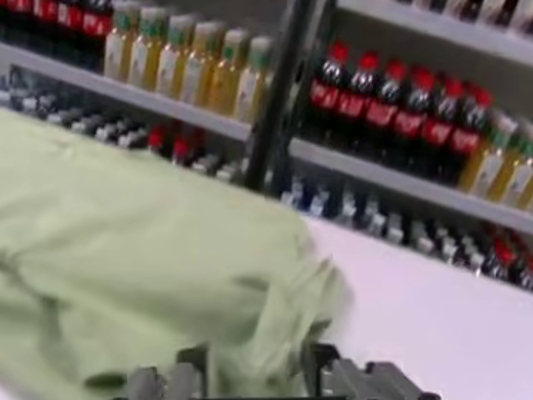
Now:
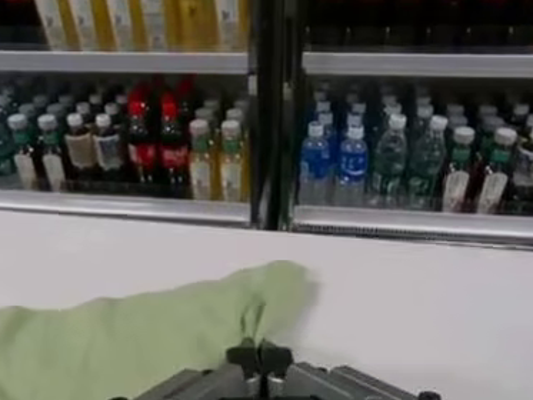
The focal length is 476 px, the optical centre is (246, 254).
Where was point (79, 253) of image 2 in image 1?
[137, 170]
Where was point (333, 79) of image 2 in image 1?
[310, 167]
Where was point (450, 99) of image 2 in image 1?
[394, 209]
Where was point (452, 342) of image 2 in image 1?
[324, 253]
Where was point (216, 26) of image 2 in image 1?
[234, 101]
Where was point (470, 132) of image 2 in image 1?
[401, 234]
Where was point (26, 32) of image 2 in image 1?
[89, 58]
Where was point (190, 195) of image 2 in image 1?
hidden
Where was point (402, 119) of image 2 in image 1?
[353, 209]
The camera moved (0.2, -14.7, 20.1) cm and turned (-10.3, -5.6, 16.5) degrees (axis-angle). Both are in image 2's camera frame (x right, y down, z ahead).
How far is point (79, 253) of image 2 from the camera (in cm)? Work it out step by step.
In image 1: (137, 170)
Lens distortion: small
With the camera's turn undone = (137, 170) rotated by (10.3, 5.6, -16.5) degrees = (149, 111)
Parallax in y = 111 - 253 = -142 px
Pixels from centre = 111 - 254 = -143 px
Depth = (focal length * move down - pixels from centre * move ahead) / parallax = (476 * (-14.7) - (-143) * 20.1) / (-142) = (-6997.2 - (-2874.3)) / (-142) = -4122.9 / (-142) = 29.0 cm
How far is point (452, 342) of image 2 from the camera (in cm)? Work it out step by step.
In image 1: (324, 253)
Lens distortion: small
With the camera's turn undone = (324, 253) rotated by (10.3, 5.6, -16.5) degrees = (358, 136)
Parallax in y = 136 - 342 = -206 px
Pixels from centre = 136 - 254 = -118 px
Depth = (focal length * move down - pixels from centre * move ahead) / parallax = (476 * (-14.7) - (-118) * 20.1) / (-206) = (-6997.2 - (-2371.8)) / (-206) = -4625.4 / (-206) = 22.5 cm
